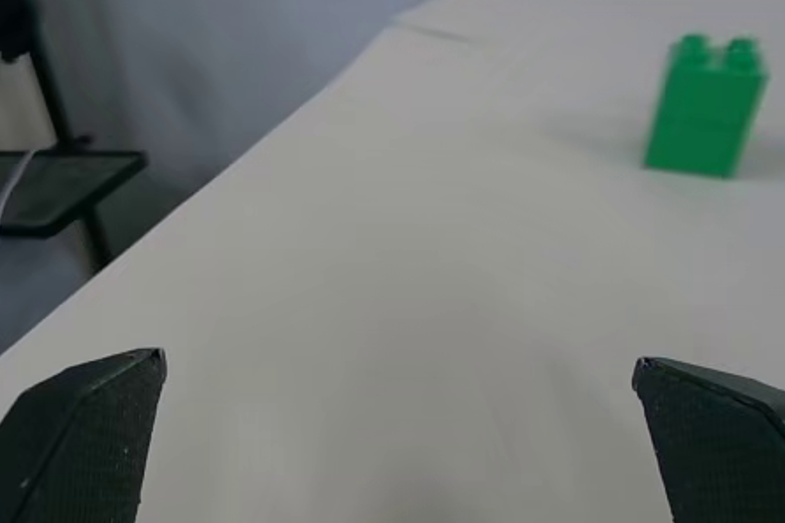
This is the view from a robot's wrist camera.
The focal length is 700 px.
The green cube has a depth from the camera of two hundred forty-two millimetres.
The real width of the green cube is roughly thirty-two millimetres.
